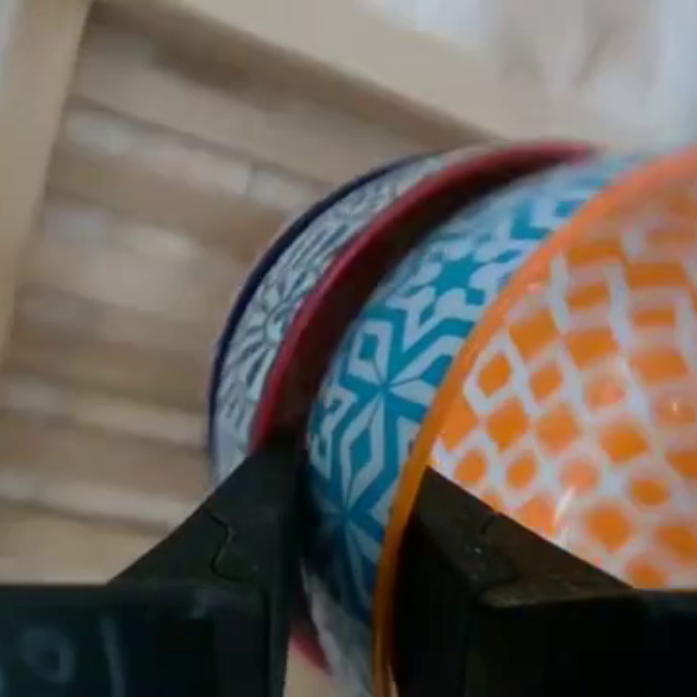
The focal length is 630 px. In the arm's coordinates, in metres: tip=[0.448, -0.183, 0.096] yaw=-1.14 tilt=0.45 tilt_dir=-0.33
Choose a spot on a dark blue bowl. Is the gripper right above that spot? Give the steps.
Dark blue bowl: pixel (235, 359)
Going straight down, the gripper lands at: (216, 404)
Error right in the image ≈ -0.016 m (as if seen from straight overhead; perspective puts the point's pixel right of the landing spot)
Error up in the image ≈ 0.017 m
Image right, in the arm's axes = (cos(yaw), sin(yaw)) = (cos(-1.14), sin(-1.14)) = (0.418, -0.909)
Image up, in the arm's axes = (-sin(yaw), cos(yaw)) = (0.909, 0.418)
Move = error right × image right + error up × image up = -0.016 × (0.418, -0.909) + 0.017 × (0.909, 0.418) = (0.009, 0.022) m
New position = tip + move = (0.448, -0.183) + (0.009, 0.022) = (0.457, -0.161) m
Distance to move = √(0.009² + 0.022²) = 0.024 m
Lined up (within 0.02 m)? 0.024 ≥ 0.02, so no
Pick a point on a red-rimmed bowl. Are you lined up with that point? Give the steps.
Red-rimmed bowl: pixel (310, 306)
Going straight down, the gripper lands at: (216, 404)
Error right in the image ≈ -0.009 m (as if seen from straight overhead; perspective puts the point's pixel right of the landing spot)
Error up in the image ≈ 0.026 m
Image right, in the arm's axes = (cos(yaw), sin(yaw)) = (cos(-1.14), sin(-1.14)) = (0.418, -0.909)
Image up, in the arm's axes = (-sin(yaw), cos(yaw)) = (0.909, 0.418)
Move = error right × image right + error up × image up = -0.009 × (0.418, -0.909) + 0.026 × (0.909, 0.418) = (0.020, 0.019) m
New position = tip + move = (0.448, -0.183) + (0.020, 0.019) = (0.468, -0.164) m
Distance to move = √(0.020² + 0.019²) = 0.028 m
Lined up (within 0.02 m)? 0.028 ≥ 0.02, so no
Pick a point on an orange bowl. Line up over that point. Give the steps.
Orange bowl: pixel (630, 388)
Going straight down, the gripper lands at: (216, 404)
Error right in the image ≈ 0.072 m
Error up in the image ≈ 0.010 m
Image right, in the arm's axes = (cos(yaw), sin(yaw)) = (cos(-1.14), sin(-1.14)) = (0.418, -0.909)
Image up, in the arm's axes = (-sin(yaw), cos(yaw)) = (0.909, 0.418)
Move = error right × image right + error up × image up = 0.072 × (0.418, -0.909) + 0.010 × (0.909, 0.418) = (0.039, -0.061) m
New position = tip + move = (0.448, -0.183) + (0.039, -0.061) = (0.487, -0.244) m
Distance to move = √(0.039² + (-0.061)²) = 0.072 m
Lined up to begin with (within 0.02 m)? 0.072 ≥ 0.02, so no
